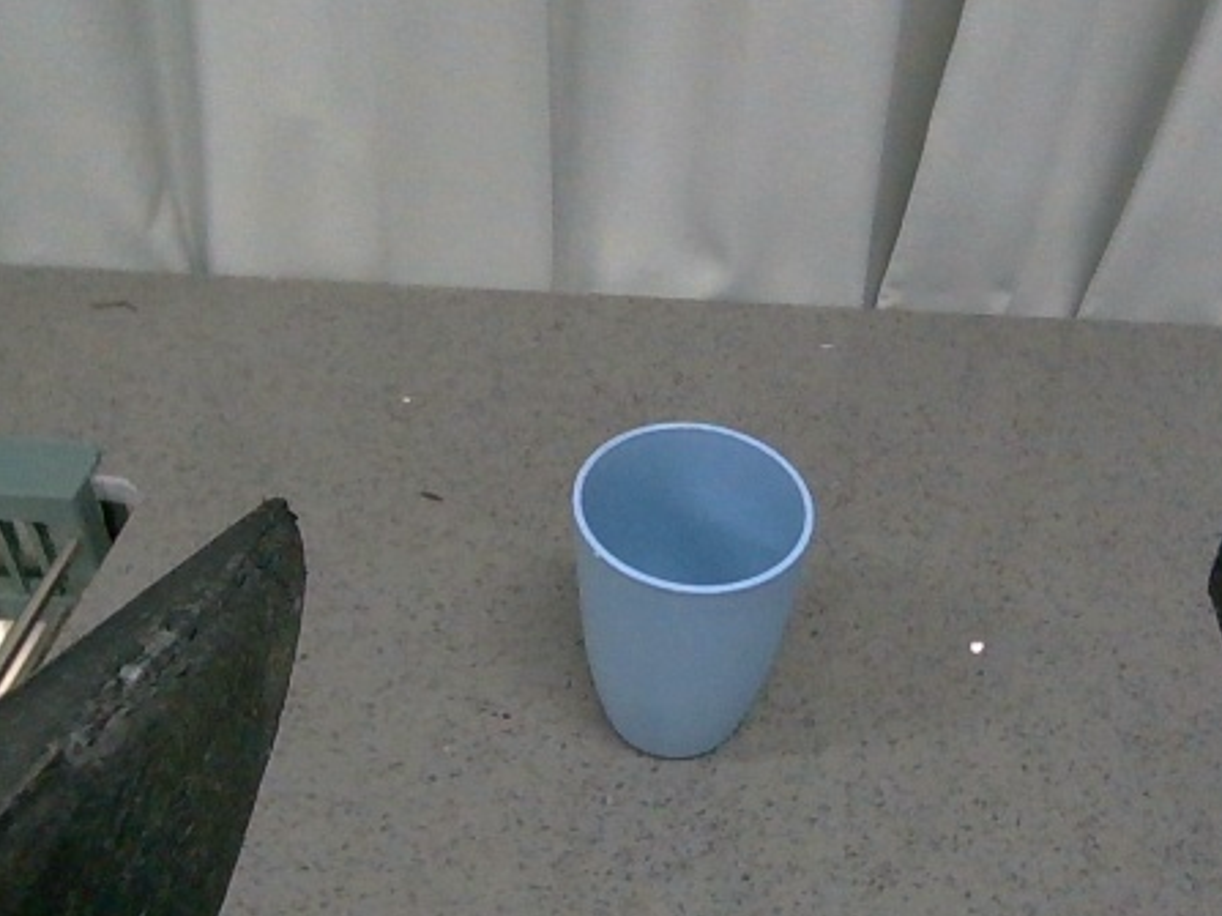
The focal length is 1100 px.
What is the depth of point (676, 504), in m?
0.407
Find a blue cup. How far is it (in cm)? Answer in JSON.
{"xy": [695, 518], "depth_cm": 41.1}
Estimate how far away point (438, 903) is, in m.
0.351
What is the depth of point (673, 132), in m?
0.619
